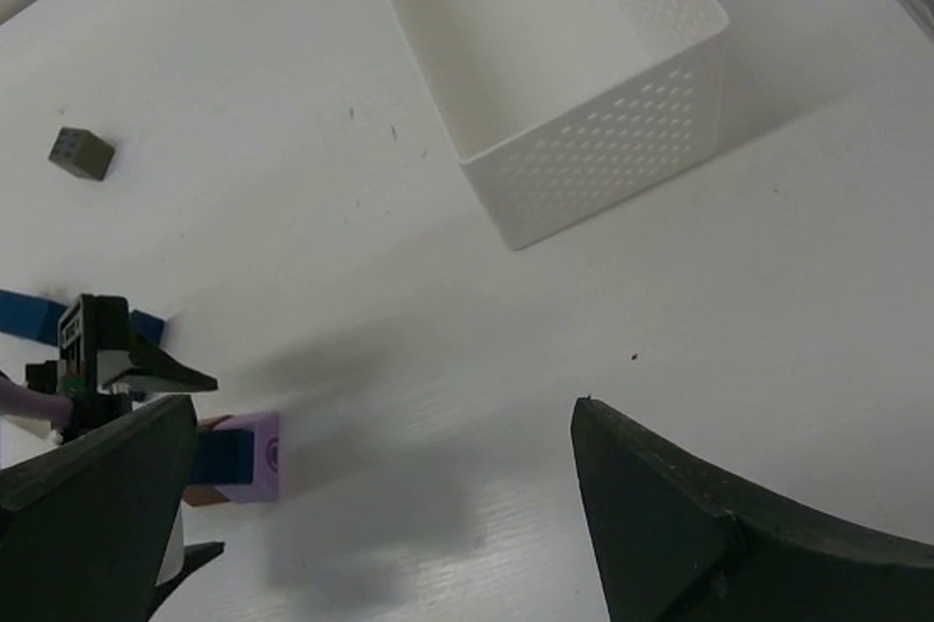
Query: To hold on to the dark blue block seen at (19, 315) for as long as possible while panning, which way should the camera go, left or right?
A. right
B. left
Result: B
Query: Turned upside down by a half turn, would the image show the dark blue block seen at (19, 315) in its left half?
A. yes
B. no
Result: B
